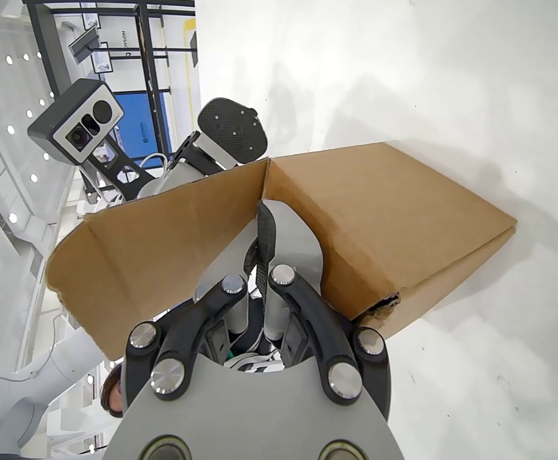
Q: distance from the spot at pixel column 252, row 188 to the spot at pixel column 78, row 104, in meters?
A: 0.157 m
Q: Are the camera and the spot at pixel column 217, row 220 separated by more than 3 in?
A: Yep
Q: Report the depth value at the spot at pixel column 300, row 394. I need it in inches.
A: 2.3 in
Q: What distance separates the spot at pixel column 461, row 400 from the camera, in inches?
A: 5.8 in
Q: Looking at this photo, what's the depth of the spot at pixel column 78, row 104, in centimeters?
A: 16.0 cm
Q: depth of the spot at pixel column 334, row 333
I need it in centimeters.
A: 7.0 cm
